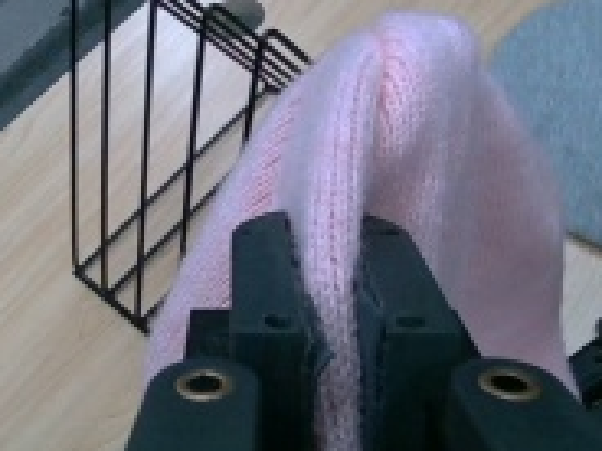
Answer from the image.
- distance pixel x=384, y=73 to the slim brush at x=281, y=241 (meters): Slim brush not visible
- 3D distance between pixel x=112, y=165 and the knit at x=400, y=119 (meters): 0.405
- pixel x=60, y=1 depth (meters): 1.595
